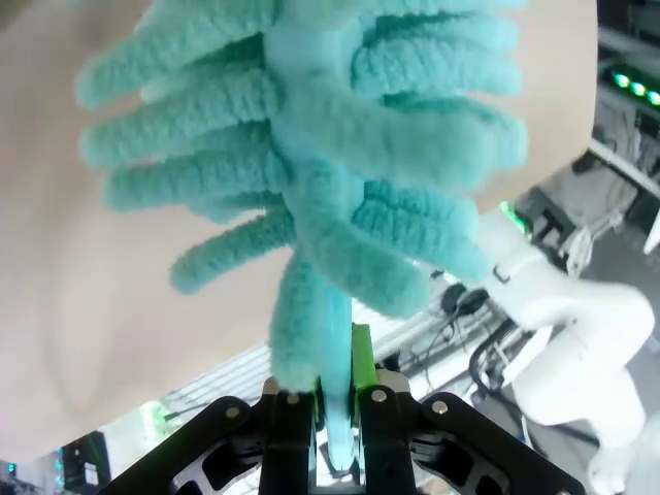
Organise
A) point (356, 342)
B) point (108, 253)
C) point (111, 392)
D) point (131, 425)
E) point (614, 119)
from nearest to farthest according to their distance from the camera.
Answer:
point (356, 342)
point (108, 253)
point (111, 392)
point (131, 425)
point (614, 119)

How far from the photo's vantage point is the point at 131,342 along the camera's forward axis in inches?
14.96

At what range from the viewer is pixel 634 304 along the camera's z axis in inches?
15.72

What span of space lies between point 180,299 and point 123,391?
0.197 meters

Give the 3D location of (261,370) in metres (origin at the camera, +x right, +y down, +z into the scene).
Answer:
(-0.147, 0.247, 0.752)

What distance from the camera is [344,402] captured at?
0.386 ft

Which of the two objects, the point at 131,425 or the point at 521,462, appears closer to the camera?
the point at 521,462

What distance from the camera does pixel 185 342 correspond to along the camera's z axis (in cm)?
41.3

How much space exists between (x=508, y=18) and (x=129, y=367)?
1.891 feet

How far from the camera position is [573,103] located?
1.283 feet

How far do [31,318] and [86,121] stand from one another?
0.752 ft

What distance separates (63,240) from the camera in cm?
27.1

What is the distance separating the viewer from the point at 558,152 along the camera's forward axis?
442 mm

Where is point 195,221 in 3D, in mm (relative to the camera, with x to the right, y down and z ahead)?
(-120, -28, 316)

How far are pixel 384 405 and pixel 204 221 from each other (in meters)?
0.263

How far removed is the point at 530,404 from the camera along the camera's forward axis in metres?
0.465

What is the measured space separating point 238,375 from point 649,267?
10.532 feet

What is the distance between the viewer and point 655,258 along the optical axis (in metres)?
2.280

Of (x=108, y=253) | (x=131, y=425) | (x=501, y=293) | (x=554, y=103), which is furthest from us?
(x=131, y=425)

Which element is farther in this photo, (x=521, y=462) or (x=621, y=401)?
(x=621, y=401)

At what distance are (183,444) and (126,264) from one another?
10.88 inches

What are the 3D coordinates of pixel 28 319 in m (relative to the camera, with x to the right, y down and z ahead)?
(-0.321, 0.070, 0.299)
